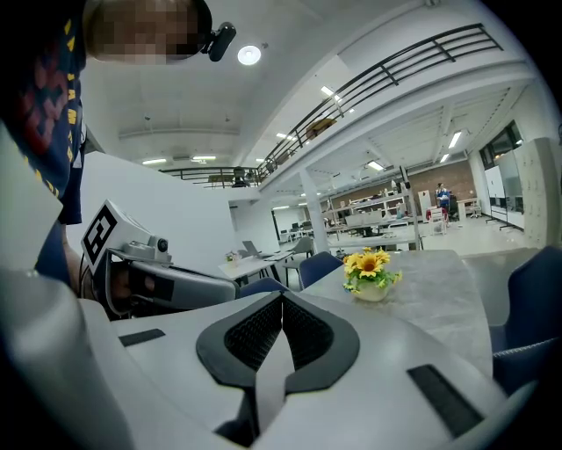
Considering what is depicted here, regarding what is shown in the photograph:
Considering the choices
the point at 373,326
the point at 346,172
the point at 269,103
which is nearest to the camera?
the point at 373,326

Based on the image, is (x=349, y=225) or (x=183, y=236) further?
(x=349, y=225)

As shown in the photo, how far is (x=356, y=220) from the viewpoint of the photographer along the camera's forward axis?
2450mm

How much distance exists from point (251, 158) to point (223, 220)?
4.101 meters

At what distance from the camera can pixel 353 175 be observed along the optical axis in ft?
8.048

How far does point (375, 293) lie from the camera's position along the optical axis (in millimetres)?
365

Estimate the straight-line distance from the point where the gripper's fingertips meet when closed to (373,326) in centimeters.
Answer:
38.3

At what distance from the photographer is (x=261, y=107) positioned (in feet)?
11.753

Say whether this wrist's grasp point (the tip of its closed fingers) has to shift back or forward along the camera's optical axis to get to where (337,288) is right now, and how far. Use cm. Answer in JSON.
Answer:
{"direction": "forward", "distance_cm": 43.5}

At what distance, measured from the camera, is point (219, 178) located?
4289 millimetres

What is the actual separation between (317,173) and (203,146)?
4.835 metres

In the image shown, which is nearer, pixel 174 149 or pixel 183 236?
pixel 183 236

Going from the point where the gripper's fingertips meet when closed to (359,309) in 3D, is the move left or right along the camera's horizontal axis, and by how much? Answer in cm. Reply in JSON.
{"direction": "right", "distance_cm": 26.6}

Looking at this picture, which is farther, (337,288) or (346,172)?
(346,172)

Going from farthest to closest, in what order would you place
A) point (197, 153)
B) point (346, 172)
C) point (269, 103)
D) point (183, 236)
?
1. point (197, 153)
2. point (269, 103)
3. point (346, 172)
4. point (183, 236)

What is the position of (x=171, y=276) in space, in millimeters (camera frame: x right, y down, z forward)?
(-77, 35, 75)

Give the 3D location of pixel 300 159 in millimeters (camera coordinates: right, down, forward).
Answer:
(486, -1699, 3146)

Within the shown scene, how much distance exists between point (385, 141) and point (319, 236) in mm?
2976

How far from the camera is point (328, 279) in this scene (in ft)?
2.156

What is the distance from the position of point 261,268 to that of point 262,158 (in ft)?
18.727

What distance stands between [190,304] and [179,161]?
23.020ft

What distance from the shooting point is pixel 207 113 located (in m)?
3.369

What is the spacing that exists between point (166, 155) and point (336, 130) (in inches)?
253.89

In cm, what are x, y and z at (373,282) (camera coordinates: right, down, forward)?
(30.3, 18.5, 36.7)

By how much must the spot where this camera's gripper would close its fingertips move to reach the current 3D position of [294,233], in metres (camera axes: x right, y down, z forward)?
(0.611, 0.271, 6.021)

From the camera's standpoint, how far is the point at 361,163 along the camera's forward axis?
3652 millimetres

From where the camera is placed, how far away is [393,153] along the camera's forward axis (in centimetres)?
296.0
